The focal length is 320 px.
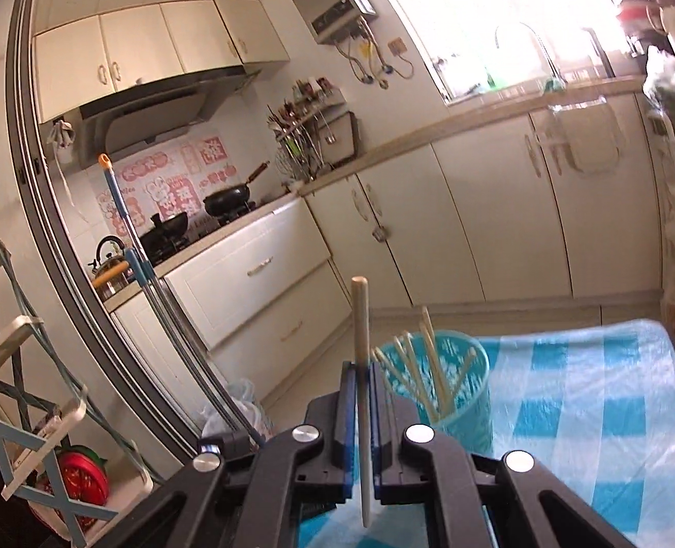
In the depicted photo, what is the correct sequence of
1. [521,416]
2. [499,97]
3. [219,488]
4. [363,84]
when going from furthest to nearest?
[363,84] > [499,97] > [521,416] > [219,488]

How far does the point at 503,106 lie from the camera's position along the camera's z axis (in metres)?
0.784

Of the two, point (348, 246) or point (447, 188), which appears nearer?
point (447, 188)

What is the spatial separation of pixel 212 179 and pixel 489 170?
1545 millimetres

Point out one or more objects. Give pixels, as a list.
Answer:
- teal cut-out utensil holder (461,403)
- pale wooden chopstick (362,321)
- folding chair (17,362)

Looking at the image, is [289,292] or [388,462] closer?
[388,462]

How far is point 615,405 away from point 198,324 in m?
1.198

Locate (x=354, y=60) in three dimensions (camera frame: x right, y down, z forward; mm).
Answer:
(67, -1199, 1483)

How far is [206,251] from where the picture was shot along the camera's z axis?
114.4 cm

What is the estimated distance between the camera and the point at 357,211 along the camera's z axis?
136.4cm

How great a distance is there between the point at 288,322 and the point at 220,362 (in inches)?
14.76

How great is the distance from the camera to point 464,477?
56mm

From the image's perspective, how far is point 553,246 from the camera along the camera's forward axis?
88.8 centimetres

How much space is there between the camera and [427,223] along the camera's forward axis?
1.184 m

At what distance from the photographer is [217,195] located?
1496mm

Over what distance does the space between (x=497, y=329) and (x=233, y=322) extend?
103.1cm

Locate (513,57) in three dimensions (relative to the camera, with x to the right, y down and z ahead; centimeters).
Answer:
(78.2, -103.3, 104.7)

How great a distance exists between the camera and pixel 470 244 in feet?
3.629
